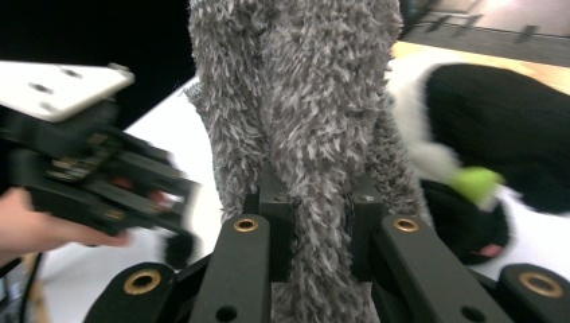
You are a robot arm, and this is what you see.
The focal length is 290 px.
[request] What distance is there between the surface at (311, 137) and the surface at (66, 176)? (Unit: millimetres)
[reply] About 181 millimetres.
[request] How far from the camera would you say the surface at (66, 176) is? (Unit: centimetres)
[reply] It's 18.6 centimetres away.
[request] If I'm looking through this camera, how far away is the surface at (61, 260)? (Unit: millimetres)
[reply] It's about 361 millimetres away.
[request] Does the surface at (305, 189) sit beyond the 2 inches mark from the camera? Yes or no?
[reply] yes
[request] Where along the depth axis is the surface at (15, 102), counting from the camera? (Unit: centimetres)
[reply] About 14.9 centimetres.
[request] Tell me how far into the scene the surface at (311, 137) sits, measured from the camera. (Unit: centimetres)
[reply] About 8.2 centimetres from the camera.
